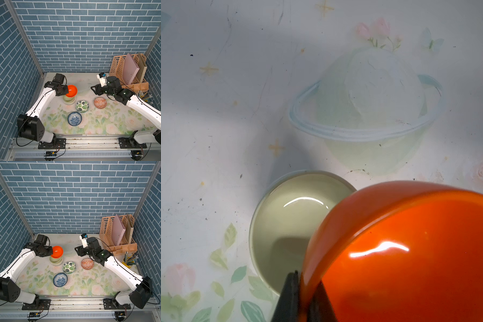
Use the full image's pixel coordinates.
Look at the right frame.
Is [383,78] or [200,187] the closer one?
[200,187]

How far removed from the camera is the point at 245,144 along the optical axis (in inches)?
9.73

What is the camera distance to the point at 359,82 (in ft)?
0.991

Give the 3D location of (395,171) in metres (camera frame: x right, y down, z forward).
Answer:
(0.120, 0.017, 0.313)

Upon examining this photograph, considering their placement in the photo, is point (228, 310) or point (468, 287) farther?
point (228, 310)

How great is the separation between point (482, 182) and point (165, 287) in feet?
1.766

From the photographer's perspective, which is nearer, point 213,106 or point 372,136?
point 213,106

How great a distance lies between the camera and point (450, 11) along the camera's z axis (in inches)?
14.24

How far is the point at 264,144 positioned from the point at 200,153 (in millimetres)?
87

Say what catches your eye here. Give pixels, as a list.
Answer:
- pale green bowl (289, 222)

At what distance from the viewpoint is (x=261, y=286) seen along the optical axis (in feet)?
0.801

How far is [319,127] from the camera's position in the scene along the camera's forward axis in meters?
0.279

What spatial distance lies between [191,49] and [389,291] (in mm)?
335

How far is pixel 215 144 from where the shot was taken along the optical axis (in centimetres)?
23.6

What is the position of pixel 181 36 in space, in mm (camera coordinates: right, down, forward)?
(-188, -156, 231)

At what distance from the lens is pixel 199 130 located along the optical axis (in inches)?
9.11

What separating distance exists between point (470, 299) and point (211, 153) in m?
0.282

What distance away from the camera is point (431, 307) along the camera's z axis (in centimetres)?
11.8
